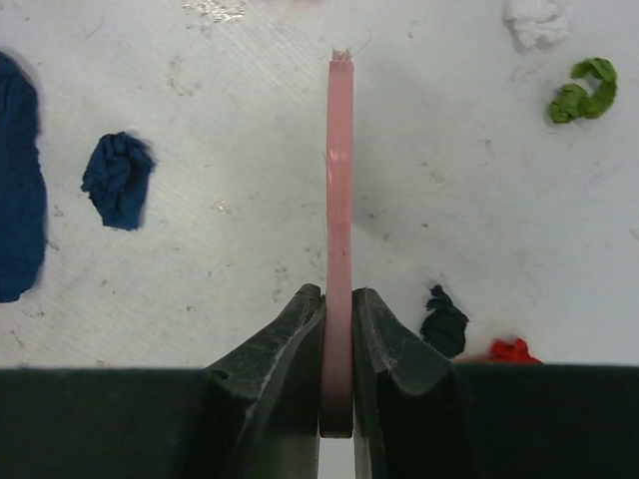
what is distance of pixel (618, 149) to the camera
31.1cm.
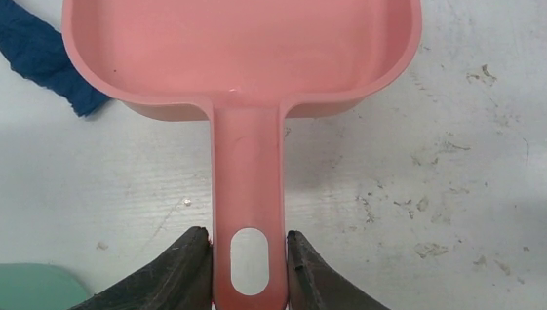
what is distance of pixel (474, 256) to the camera
29.2cm.
